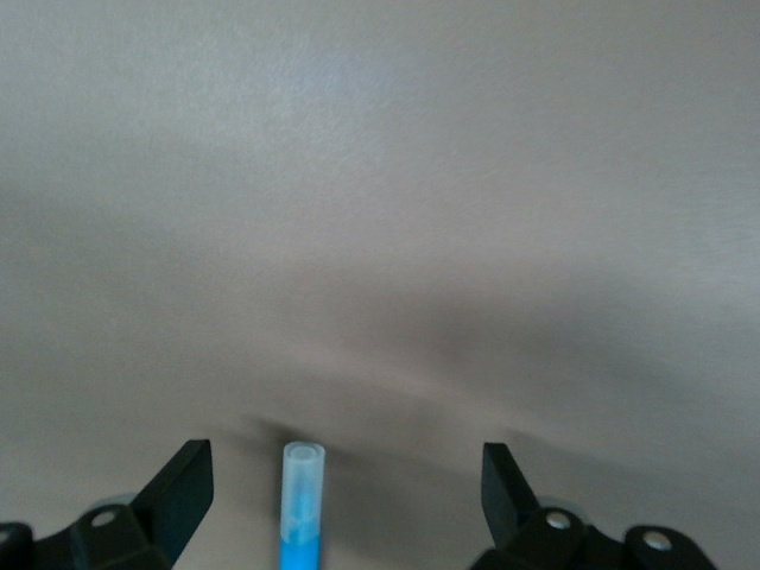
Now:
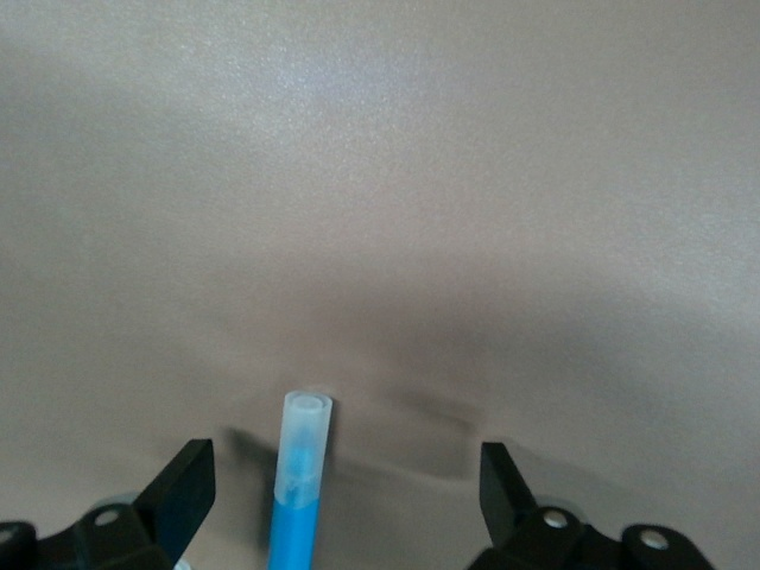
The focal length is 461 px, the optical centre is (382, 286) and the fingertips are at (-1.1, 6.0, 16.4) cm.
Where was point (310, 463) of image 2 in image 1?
[309, 506]
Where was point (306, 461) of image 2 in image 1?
[306, 504]
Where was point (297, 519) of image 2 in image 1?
[300, 552]
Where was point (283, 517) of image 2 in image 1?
[288, 550]
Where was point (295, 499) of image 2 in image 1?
[297, 537]
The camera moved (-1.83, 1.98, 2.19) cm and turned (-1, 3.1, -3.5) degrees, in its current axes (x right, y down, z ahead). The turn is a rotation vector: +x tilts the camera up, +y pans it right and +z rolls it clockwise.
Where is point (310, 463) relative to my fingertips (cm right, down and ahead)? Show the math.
Match in image 1: (309, 506)
Lens distortion: small
Corrected for the turn = (309, 506) rotated by (1, -3.1, 3.5) degrees = (271, 493)
Disparity in x = 271 − 310 = -39 px
Pixels from centre = 271 − 382 = -111 px
Depth = (focal length × move right − pixels from centre × move ahead) / disparity = (461 × (-1.83) − (-111) × 2.19) / (-39) = (-843.63 − (-243.09)) / (-39) = -600.54 / (-39) = 15.4 cm
Right of the camera = (x − centre x) × depth / focal length = (310 − 382) × 15.4 / 461 = -2.4 cm
Down from the camera = (y − centre y) × depth / focal length = (463 − 286) × 15.4 / 461 = 5.9 cm
Offset = (right, down, depth) − fingertips = (-2.4, 5.9, 15.4) − (-1.1, 6.0, 16.4) = (-1.3, -0.1, -1.0) cm
Between the fingers? yes
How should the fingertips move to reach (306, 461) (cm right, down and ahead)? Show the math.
Match in image 1: (306, 504)
Lens distortion: small
Corrected for the turn = (306, 504) rotated by (1, -3.1, 3.5) degrees = (268, 491)
Disparity in x = 268 − 306 = -38 px
Pixels from centre = 268 − 382 = -114 px
Depth = (focal length × move right − pixels from centre × move ahead) / disparity = (461 × (-1.83) − (-114) × 2.19) / (-38) = (-843.63 − (-249.66)) / (-38) = -593.97 / (-38) = 15.6 cm
Right of the camera = (x − centre x) × depth / focal length = (306 − 382) × 15.6 / 461 = -2.6 cm
Down from the camera = (y − centre y) × depth / focal length = (461 − 286) × 15.6 / 461 = 5.9 cm
Offset = (right, down, depth) − fingertips = (-2.6, 5.9, 15.6) − (-1.1, 6.0, 16.4) = (-1.5, -0.1, -0.8) cm
Between the fingers? yes
